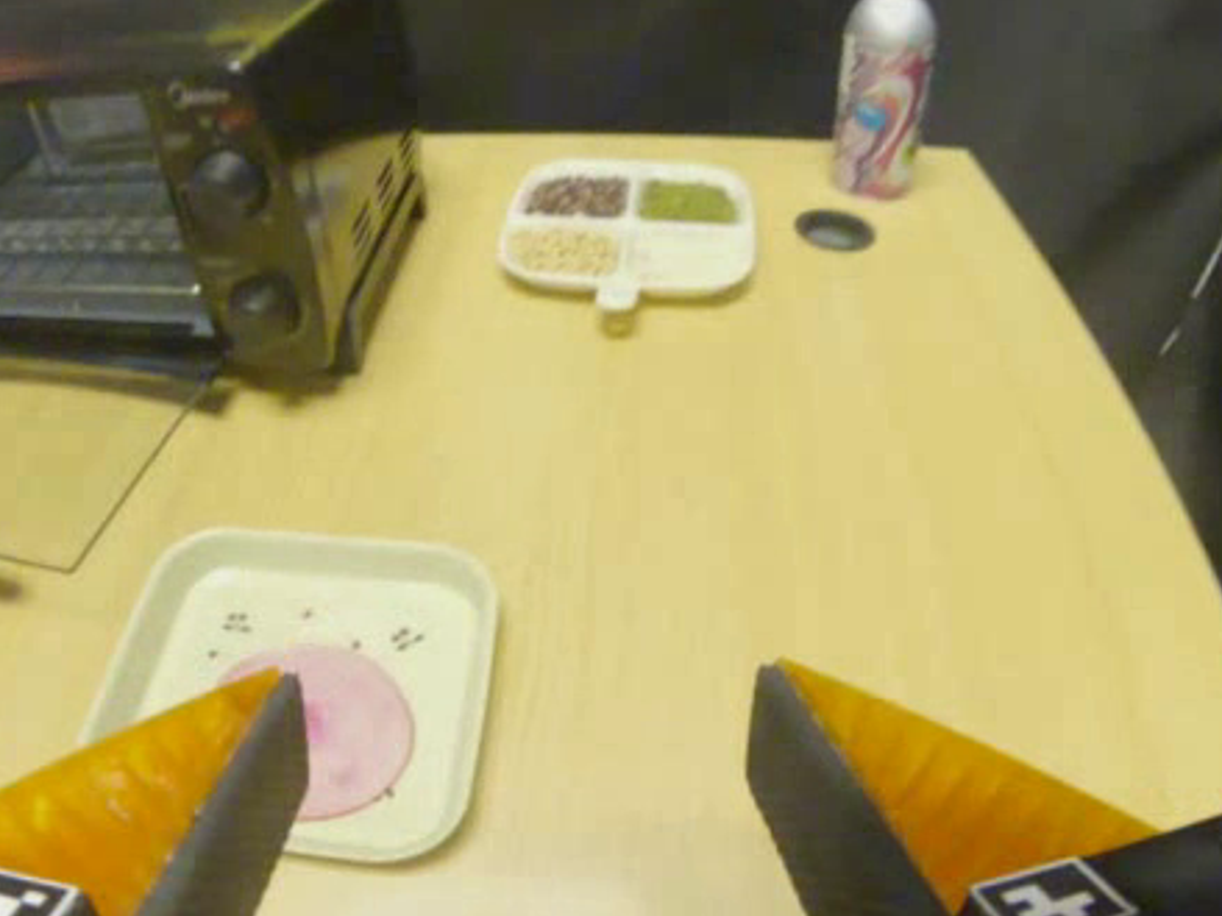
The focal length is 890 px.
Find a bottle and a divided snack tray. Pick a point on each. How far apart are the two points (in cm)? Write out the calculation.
Bottle: pixel (897, 32), depth ≈ 51.6 cm
Divided snack tray: pixel (611, 232), depth ≈ 54.4 cm
Gap across the image ≈ 24.9 cm
Depth gap = 54.4 - 51.6 = 2.8 cm
Straight-line distance = √(gap across the image² + depth gap²) = √(24.9² + 2.8²) = 25.1 cm
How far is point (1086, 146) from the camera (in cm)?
71.8
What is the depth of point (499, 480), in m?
0.39
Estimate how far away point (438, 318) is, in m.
0.50
